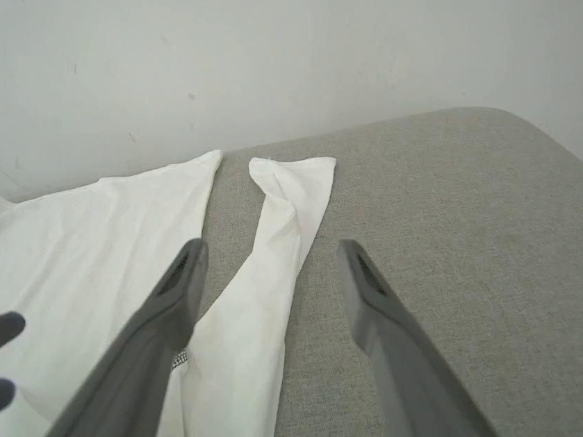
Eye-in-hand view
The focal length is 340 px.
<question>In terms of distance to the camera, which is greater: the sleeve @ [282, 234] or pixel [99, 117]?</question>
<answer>pixel [99, 117]</answer>
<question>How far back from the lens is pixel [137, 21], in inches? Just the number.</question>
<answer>17.7</answer>
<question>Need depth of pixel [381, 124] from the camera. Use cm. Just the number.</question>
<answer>48.1</answer>
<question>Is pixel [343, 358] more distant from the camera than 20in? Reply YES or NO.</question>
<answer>NO</answer>
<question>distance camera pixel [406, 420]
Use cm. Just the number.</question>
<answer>6.4</answer>
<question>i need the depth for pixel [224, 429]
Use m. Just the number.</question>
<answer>0.210</answer>
